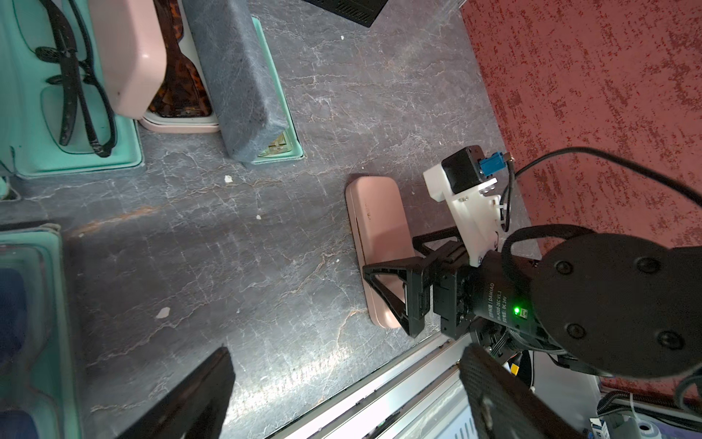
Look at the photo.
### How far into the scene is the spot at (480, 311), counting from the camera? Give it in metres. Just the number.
0.210

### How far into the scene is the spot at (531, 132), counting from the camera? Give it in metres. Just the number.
0.624

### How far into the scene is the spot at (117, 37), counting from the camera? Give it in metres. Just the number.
0.159

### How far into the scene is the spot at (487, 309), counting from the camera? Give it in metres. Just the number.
0.204

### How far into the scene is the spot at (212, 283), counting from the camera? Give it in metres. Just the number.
0.208

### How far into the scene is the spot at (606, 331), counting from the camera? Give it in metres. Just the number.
0.118

